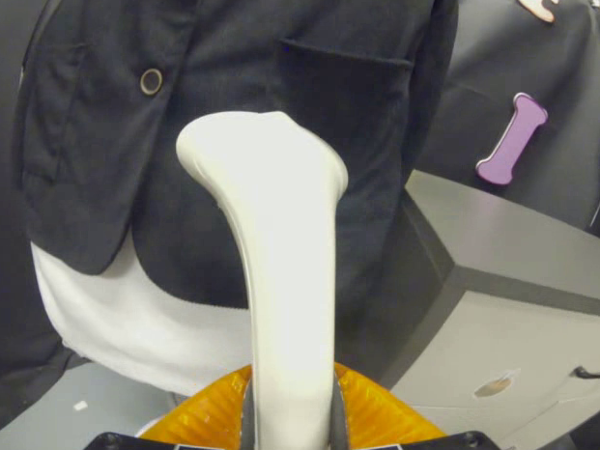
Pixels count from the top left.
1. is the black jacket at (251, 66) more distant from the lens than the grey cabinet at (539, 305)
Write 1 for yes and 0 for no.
1
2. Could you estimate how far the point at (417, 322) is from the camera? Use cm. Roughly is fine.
Maybe 17 cm.
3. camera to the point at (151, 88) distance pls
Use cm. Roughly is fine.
It's roughly 19 cm from the lens.
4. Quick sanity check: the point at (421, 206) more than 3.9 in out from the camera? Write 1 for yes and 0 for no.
1
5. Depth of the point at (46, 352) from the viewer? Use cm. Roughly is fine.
About 94 cm.
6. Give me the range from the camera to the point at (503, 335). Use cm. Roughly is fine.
The point at (503, 335) sits about 16 cm away.
